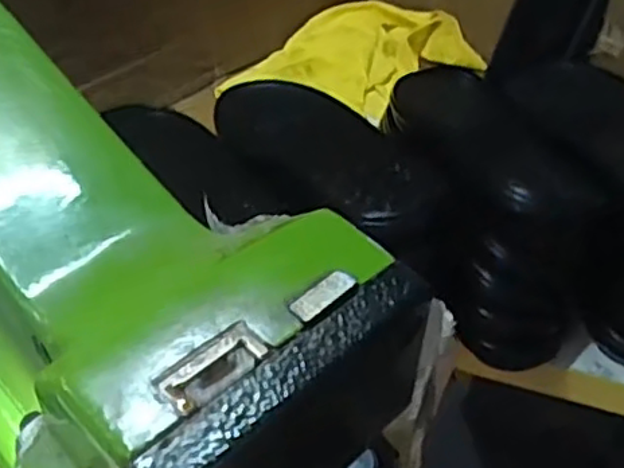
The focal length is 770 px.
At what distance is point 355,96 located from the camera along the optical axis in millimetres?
861

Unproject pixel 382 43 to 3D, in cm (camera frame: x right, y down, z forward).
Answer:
(8.3, -22.4, 91.1)

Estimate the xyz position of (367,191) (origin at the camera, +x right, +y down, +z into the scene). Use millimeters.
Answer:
(38, -29, 531)

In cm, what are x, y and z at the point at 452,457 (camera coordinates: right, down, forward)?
(25.3, 40.3, 139.3)

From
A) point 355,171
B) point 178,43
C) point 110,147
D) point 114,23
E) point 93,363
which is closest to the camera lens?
point 93,363

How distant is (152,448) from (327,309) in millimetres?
44

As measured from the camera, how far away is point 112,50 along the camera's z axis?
0.775 metres

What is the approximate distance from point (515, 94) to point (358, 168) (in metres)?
0.208

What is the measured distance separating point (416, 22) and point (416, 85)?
25.6 centimetres

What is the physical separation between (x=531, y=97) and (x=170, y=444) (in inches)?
23.70

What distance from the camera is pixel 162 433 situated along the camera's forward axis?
0.137 metres

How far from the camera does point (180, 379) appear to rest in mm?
145

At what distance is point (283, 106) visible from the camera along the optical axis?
2.291ft

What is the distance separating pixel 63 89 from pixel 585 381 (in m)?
0.484

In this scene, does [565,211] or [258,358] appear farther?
[565,211]

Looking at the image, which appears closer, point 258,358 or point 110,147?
point 258,358

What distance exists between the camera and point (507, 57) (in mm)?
850

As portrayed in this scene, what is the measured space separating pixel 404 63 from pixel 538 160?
0.362 meters

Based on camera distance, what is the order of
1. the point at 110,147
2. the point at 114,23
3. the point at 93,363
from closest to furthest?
the point at 93,363
the point at 110,147
the point at 114,23

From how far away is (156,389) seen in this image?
0.143 metres

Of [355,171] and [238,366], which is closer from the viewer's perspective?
[238,366]

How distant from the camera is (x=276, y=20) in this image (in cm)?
91.7

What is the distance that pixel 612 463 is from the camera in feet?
4.530
